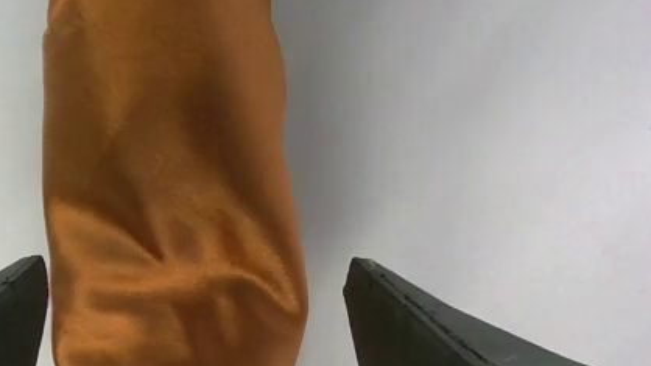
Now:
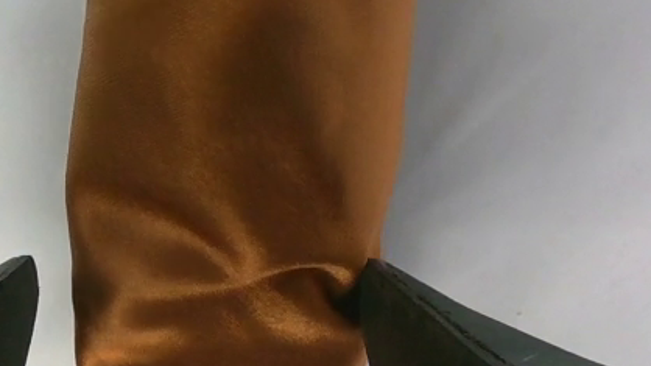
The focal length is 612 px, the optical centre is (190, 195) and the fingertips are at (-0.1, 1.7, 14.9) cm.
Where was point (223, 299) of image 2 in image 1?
[170, 302]
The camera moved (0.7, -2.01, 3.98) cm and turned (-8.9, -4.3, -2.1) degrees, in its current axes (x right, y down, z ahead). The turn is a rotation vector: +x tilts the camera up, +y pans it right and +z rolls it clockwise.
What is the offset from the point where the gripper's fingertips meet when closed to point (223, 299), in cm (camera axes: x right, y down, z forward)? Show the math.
In image 1: (170, 302)
Lens distortion: small
With the camera's turn undone = (170, 302) rotated by (8.9, 4.3, 2.1) degrees = (214, 206)
Shift in y = 206 - 299 = -93 px
Pixels from centre = 206 - 195 = 11 px
Depth = (focal length · move down - pixels from centre · move ahead) / shift = (612 · (-2.01) - 11 · 3.98) / (-93) = (-1230.12 - 43.78) / (-93) = -1273.9 / (-93) = 13.7 cm
Right of the camera = (x - centre x) · depth / focal length = (223 - 190) · 13.7 / 612 = 0.7 cm
Down from the camera = (y - centre y) · depth / focal length = (299 - 195) · 13.7 / 612 = 2.3 cm
Offset = (right, down, depth) - fingertips = (0.7, 2.3, 13.7) - (-0.1, 1.7, 14.9) = (0.8, 0.6, -1.2) cm
Between the fingers? yes
